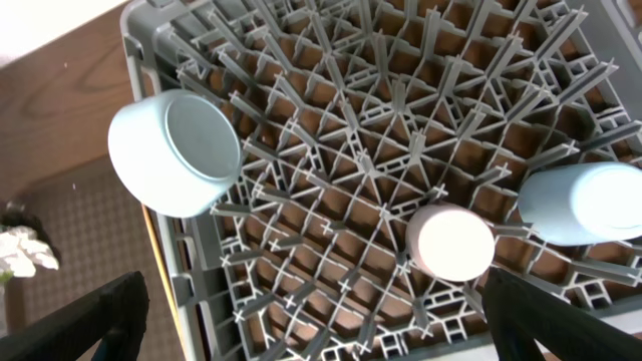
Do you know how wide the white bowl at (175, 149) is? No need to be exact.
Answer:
10 centimeters
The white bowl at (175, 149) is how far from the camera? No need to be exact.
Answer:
25 centimeters
